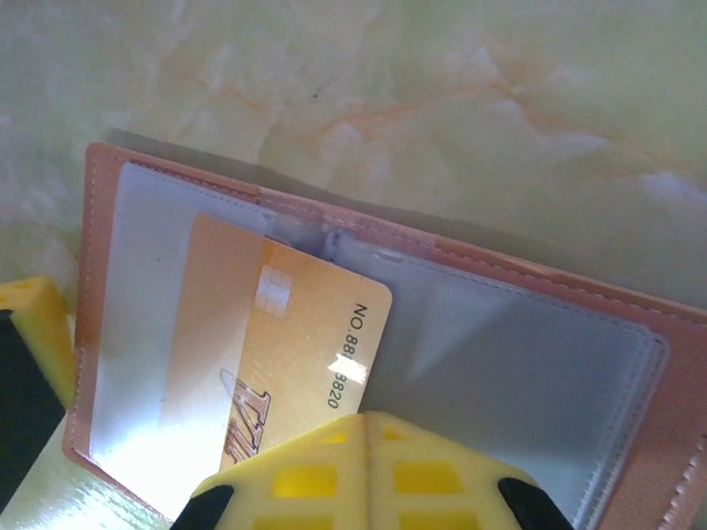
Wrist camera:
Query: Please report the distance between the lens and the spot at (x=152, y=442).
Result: 132 millimeters
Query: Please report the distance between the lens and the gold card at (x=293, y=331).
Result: 107 millimeters
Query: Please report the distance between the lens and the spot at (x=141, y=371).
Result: 130 millimeters
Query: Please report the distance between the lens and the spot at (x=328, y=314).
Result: 103 millimeters
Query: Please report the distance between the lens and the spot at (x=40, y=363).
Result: 113 millimeters
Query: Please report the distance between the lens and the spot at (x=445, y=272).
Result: 92 millimeters
